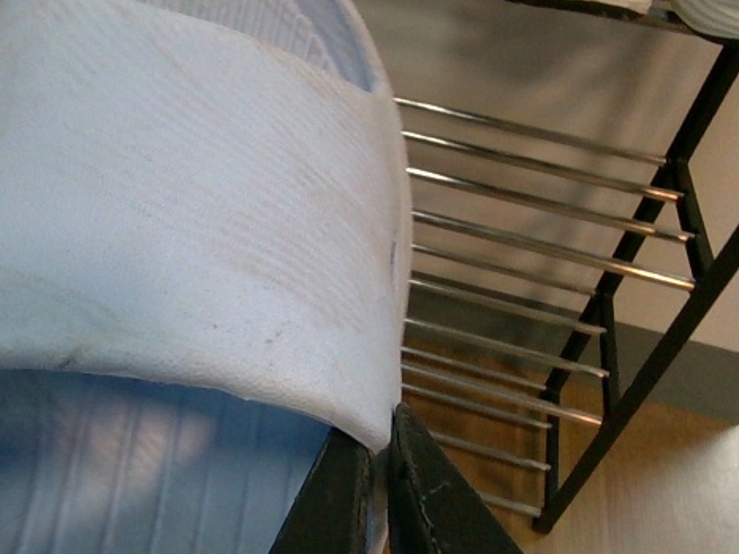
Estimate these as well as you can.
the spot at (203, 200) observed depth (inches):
3.4
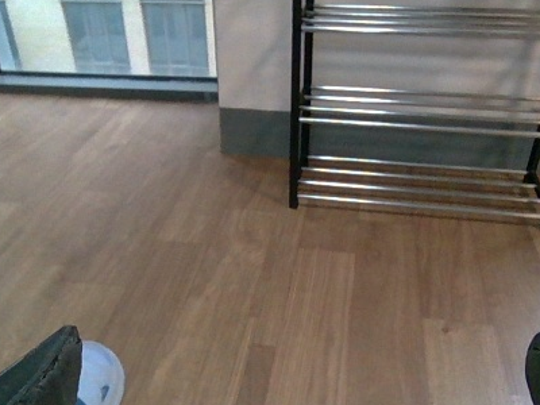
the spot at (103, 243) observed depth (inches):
39.4
